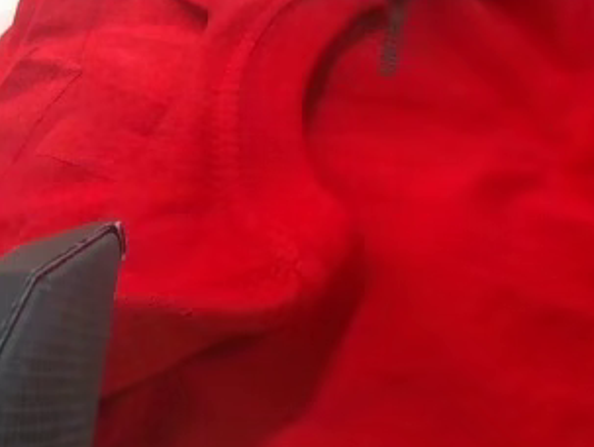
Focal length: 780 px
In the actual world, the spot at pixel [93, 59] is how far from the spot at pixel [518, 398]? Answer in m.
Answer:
~0.169 meters
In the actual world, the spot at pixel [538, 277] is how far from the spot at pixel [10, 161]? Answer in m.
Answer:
~0.143 meters
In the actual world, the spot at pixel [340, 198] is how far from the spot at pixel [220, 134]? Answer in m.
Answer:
~0.037 meters
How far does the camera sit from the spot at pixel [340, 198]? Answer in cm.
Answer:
~20.2 centimeters
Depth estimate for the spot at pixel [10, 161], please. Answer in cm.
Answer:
~21.2 centimeters
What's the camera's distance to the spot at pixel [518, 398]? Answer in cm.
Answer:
~15.8 centimeters
